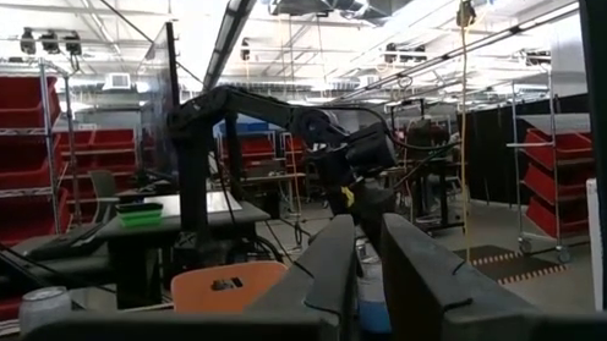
Please give distance of the spot at pixel <185, 308> from the spot at pixel <272, 122>. Give it in meters.

I'd say 0.34 m.

the spot at pixel <361, 71> vs the spot at pixel <55, 192>, which is further away

I'd go with the spot at pixel <361, 71>.

Okay, the spot at pixel <272, 122> versus the spot at pixel <485, 287>: which one's closer to the camera?

The spot at pixel <485, 287> is nearer the lens.

Find the distance between the spot at pixel <18, 153> and the camera. Give it in meters.

That's 2.30 m.

